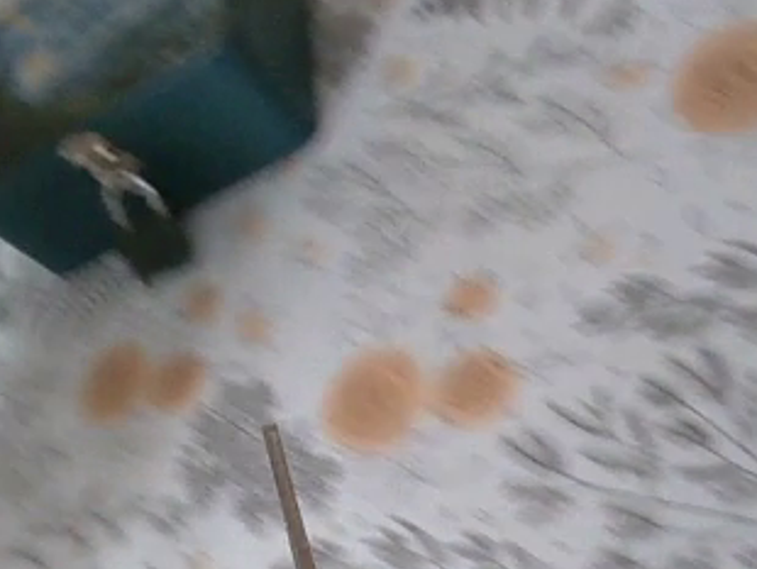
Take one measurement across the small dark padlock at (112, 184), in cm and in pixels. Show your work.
Actual span ~ 7.3 cm
Edge pixels: (79, 136), (172, 270)
Span in the image = sqrt((172 - 79)**2 + (270 - 136)**2) = 163 px
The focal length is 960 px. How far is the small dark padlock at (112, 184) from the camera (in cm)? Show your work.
Distance from the camera = focal length * actual span / span in the image = 960 * 7.3 / 163 = 43.0 cm
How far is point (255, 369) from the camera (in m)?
0.402
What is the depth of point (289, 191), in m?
0.436
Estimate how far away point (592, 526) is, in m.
0.296
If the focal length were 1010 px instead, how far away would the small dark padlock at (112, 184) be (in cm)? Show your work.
Distance from the camera = focal length * actual span / span in the image = 1010 * 7.3 / 163 = 45.2 cm
